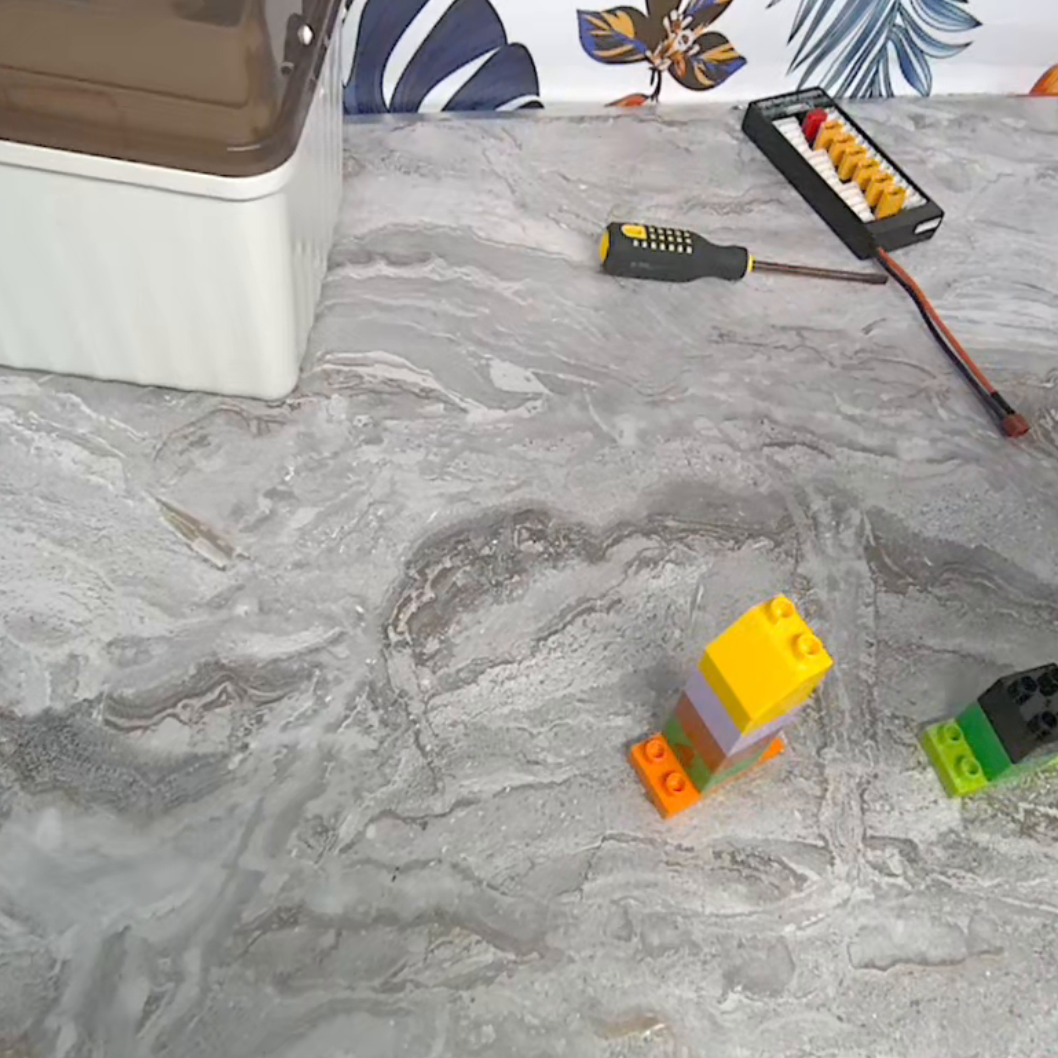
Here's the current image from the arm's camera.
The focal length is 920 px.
1. If the yellow top brick at x=767, y=662 drifted to the left in the image, would it gain clearance from the green brick at x=969, y=720?
1: no
2: yes
2
2. Should someone behind the camera, looking the same way, grab the yellow top brick at x=767, y=662 with their left or right hand if they want to reach across their body?
1: left
2: right
1
